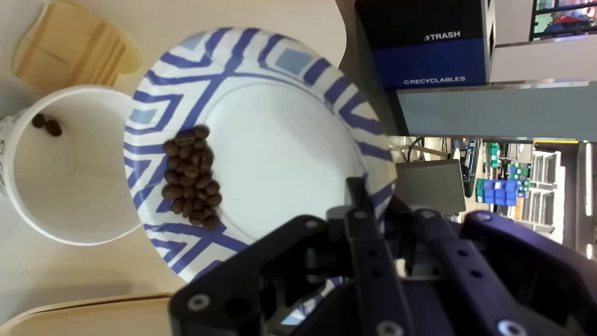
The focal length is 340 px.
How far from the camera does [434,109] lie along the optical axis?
2910mm

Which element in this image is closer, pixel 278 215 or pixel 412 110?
pixel 278 215

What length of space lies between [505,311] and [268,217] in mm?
153

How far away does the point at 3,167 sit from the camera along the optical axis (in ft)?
0.530

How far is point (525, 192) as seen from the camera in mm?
5195

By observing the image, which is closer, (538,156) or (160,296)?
(160,296)

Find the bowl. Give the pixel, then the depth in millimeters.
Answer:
[284,154], 198 millimeters

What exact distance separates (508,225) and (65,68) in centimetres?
31.1

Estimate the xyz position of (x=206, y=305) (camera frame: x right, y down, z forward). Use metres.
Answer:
(-0.023, 0.034, 0.084)

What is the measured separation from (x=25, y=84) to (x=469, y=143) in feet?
17.535

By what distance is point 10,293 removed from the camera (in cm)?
25.7

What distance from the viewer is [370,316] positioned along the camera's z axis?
0.073 metres

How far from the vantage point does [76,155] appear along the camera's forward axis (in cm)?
27.7

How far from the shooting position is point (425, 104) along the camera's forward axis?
2.890 meters

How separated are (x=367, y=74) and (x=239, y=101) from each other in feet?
8.303

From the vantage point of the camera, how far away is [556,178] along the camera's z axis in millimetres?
4743

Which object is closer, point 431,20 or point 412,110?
point 431,20

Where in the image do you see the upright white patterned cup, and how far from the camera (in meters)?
(70, 186), 0.265 meters

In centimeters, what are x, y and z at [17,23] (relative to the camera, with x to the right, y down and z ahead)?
(-20.3, -10.5, 24.6)
